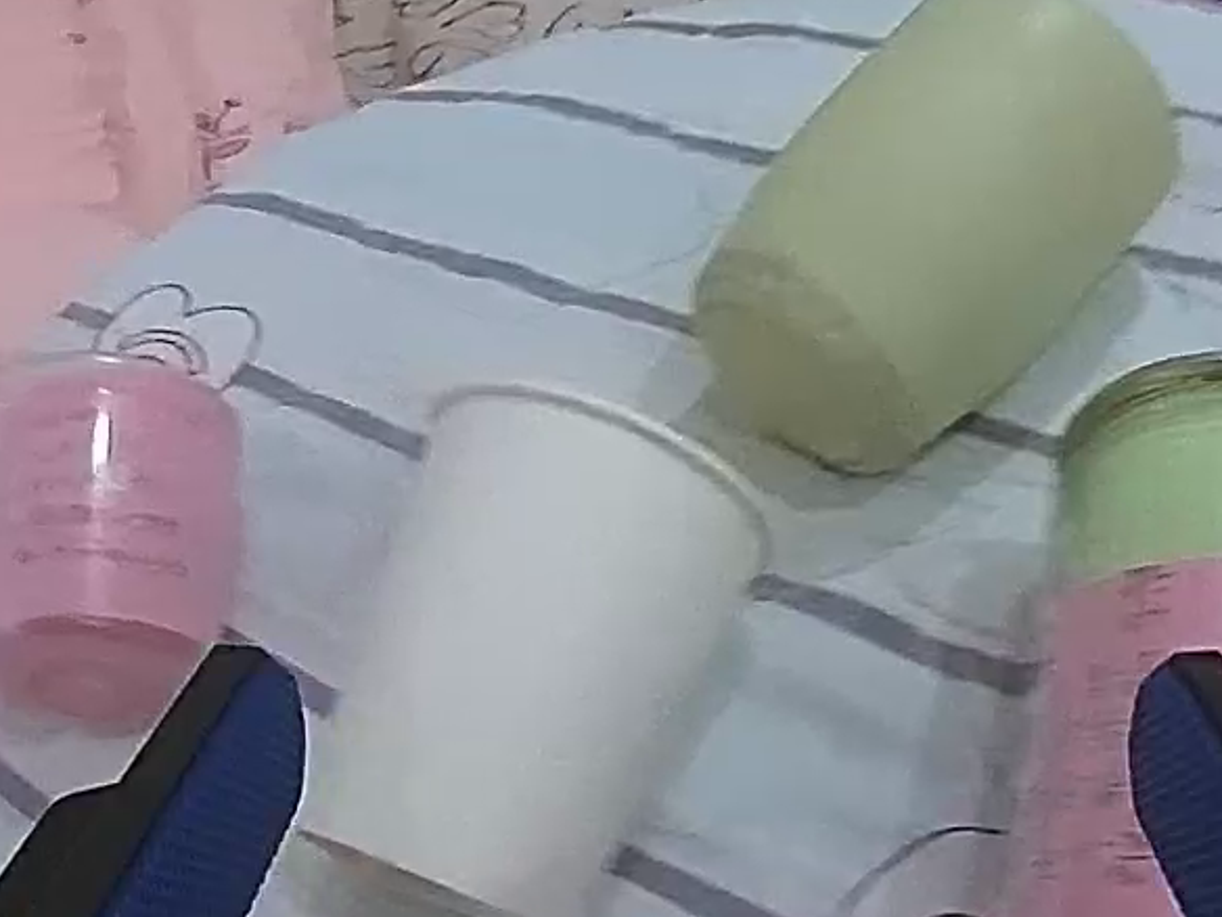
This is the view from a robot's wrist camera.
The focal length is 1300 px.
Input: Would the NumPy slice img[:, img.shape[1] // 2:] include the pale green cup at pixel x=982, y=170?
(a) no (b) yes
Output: b
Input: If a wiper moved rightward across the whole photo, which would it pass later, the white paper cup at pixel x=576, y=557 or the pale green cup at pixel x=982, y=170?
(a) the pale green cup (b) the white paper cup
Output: a
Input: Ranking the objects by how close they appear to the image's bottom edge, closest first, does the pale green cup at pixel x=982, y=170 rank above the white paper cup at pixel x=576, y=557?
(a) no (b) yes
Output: a
